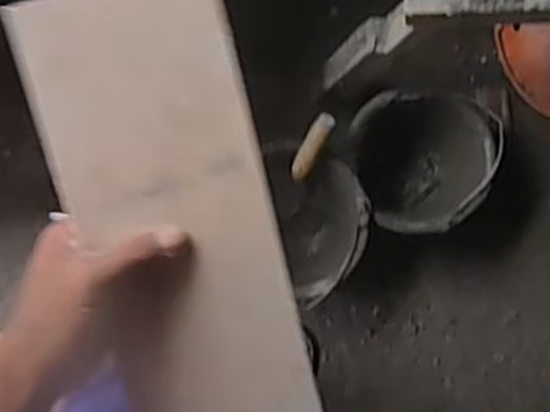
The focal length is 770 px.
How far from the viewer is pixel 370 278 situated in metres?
1.447

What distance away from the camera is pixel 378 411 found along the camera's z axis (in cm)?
145.3

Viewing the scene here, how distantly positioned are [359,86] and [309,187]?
7.97 inches

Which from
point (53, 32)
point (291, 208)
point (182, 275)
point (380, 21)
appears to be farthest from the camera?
point (291, 208)

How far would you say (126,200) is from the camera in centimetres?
47.7

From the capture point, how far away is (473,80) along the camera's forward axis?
152.3cm

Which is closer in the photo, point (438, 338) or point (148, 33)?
point (148, 33)

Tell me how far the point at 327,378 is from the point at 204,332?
3.195ft

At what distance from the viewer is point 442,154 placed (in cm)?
143.4

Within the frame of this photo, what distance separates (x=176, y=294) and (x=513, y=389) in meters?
1.172

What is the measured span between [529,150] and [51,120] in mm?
1205

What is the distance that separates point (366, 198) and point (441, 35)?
17.01 inches

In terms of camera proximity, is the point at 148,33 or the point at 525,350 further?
the point at 525,350

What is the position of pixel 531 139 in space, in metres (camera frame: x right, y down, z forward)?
(0.487, -0.127, 1.490)

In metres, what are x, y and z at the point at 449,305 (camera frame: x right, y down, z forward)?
(0.329, 0.188, 1.474)

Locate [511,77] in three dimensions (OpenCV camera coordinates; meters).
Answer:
(0.453, -0.246, 1.499)

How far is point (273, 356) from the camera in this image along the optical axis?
515mm

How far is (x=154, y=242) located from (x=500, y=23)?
46.70 inches

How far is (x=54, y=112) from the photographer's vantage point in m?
0.457

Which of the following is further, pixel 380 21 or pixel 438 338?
pixel 438 338

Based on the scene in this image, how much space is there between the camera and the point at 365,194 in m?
1.289

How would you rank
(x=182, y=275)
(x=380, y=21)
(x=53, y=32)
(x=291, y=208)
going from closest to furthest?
1. (x=53, y=32)
2. (x=182, y=275)
3. (x=380, y=21)
4. (x=291, y=208)

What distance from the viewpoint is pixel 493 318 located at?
4.935 ft
